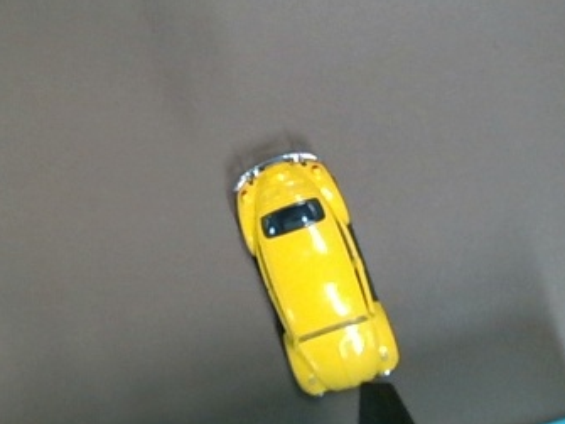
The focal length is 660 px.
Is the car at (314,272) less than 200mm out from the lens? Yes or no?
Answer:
no
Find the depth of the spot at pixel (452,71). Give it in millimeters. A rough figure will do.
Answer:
The estimated depth of the spot at pixel (452,71) from the camera is 291mm.
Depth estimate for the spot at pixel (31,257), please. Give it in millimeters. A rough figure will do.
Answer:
The spot at pixel (31,257) has a depth from the camera of 299mm.
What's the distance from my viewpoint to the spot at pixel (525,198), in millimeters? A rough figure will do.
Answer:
The spot at pixel (525,198) lies at roughly 304mm from the camera.
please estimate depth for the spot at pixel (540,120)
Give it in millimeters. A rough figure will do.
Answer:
Looking through the camera, the spot at pixel (540,120) is about 297mm away.
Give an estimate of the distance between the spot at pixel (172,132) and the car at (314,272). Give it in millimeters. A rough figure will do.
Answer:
Straight-line distance, the spot at pixel (172,132) to the car at (314,272): 89mm.
